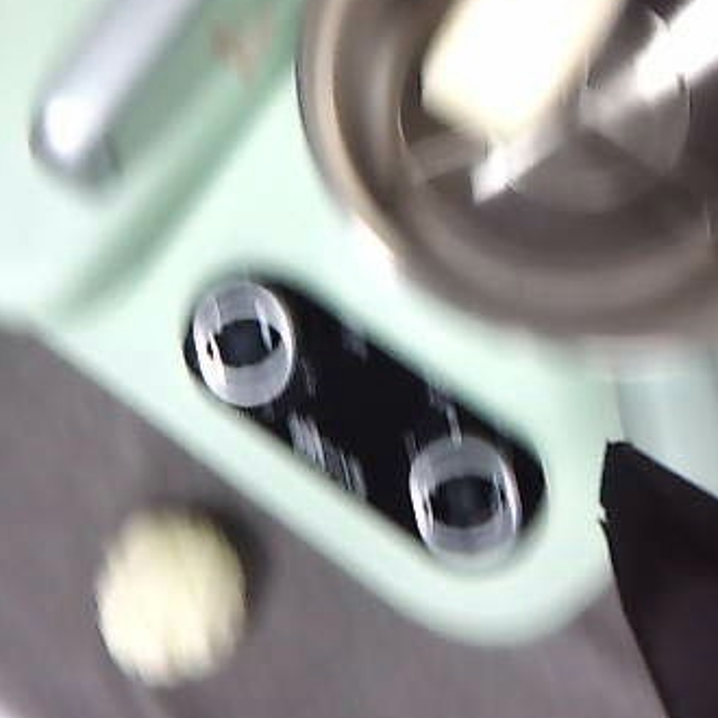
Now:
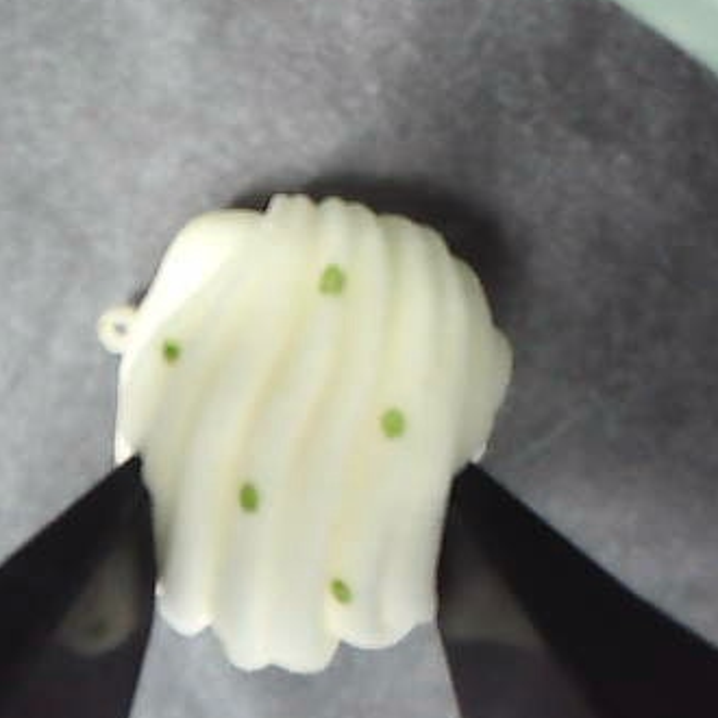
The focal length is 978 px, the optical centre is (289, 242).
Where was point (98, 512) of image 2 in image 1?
on the gripper
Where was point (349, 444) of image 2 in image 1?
[180, 600]
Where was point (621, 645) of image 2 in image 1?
on the gripper
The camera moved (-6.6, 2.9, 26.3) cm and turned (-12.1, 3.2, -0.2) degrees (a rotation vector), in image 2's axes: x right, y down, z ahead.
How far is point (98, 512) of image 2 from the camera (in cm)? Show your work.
Match in image 1: it moves with the camera, so can't triangulate
Estimated depth ≈ 10.2 cm
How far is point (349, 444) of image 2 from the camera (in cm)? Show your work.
Match in image 1: (180, 600)
Lens distortion: small
With the camera's turn undone = (180, 600) rotated by (12.1, -3.2, 0.2) degrees = (130, 381)
Parallax in x = 130 − 349 = -219 px
Pixels from centre = 130 − 289 = -159 px
Depth = (focal length × move right − pixels from centre × move ahead) / parallax = (978 × (-6.6) − (-159) × 26.3) / (-219) = (-6454.8 − (-4181.7)) / (-219) = -2273.1 / (-219) = 10.4 cm
